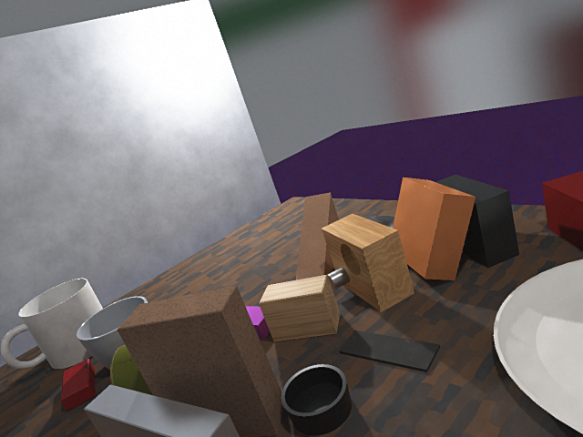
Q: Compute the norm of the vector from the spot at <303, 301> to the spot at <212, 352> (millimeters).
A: About 138 millimeters.
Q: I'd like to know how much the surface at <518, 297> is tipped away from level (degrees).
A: About 32 degrees.
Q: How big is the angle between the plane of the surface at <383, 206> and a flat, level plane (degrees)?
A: About 0 degrees.
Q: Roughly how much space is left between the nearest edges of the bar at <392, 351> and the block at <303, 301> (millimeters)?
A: About 19 millimeters.
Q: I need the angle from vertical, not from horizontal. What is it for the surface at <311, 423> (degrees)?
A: About 5 degrees.
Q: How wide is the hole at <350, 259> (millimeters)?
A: About 40 millimeters.
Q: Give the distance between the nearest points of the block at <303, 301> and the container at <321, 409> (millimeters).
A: About 71 millimeters.
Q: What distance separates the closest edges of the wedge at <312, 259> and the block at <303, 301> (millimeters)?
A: About 66 millimeters.
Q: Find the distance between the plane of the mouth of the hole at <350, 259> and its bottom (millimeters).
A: About 12 millimeters.
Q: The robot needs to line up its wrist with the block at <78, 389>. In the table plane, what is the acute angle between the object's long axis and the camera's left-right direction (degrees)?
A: About 63 degrees.
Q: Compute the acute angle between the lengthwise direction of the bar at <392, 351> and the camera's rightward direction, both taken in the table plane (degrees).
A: About 37 degrees.
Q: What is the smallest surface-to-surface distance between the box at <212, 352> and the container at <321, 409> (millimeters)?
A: About 7 millimeters.
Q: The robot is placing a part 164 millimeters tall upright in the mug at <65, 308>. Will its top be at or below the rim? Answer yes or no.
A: No.
